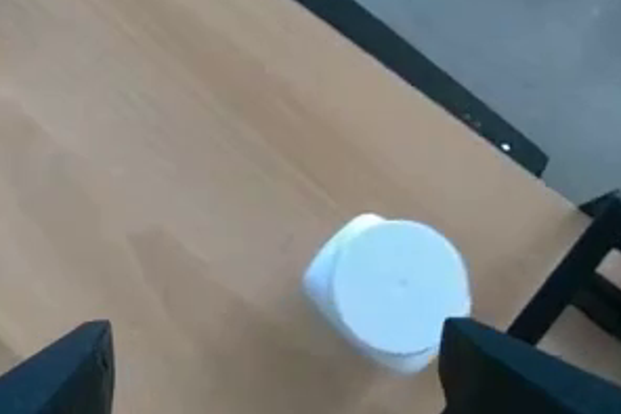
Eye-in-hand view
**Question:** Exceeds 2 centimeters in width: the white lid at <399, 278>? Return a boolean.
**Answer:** true

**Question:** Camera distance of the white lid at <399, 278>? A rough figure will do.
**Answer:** 19 centimeters

